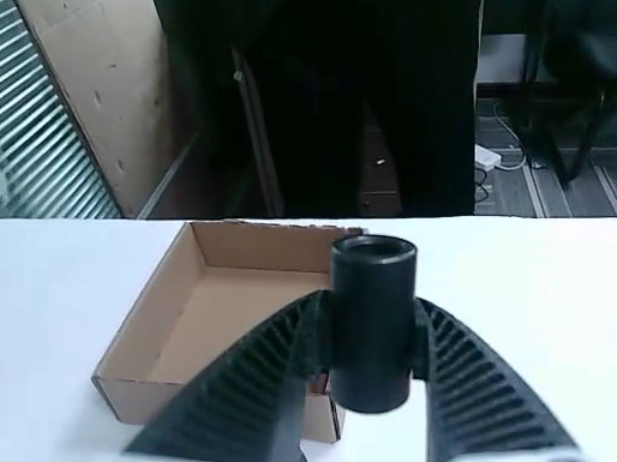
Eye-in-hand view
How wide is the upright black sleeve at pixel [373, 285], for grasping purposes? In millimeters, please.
My estimate is 20 millimeters.
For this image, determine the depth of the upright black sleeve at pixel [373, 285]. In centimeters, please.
I'd estimate 11.7 centimeters.
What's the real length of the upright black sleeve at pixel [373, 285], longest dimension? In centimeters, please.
I'd put the upright black sleeve at pixel [373, 285] at 4.3 centimeters.
